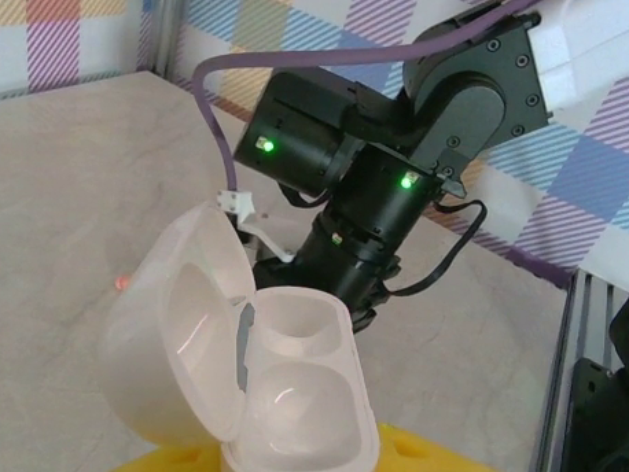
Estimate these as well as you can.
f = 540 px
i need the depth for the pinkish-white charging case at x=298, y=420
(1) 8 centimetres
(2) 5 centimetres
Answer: (1) 8 centimetres
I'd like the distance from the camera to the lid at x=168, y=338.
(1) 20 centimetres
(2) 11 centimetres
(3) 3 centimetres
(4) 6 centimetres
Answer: (4) 6 centimetres
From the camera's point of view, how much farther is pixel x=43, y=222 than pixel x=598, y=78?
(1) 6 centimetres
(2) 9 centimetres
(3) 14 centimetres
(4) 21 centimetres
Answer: (4) 21 centimetres
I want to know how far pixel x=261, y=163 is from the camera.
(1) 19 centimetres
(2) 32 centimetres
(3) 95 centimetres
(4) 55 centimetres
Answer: (2) 32 centimetres
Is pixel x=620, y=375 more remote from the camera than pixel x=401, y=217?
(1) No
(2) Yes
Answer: (2) Yes
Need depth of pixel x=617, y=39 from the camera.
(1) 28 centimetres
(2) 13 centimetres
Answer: (1) 28 centimetres
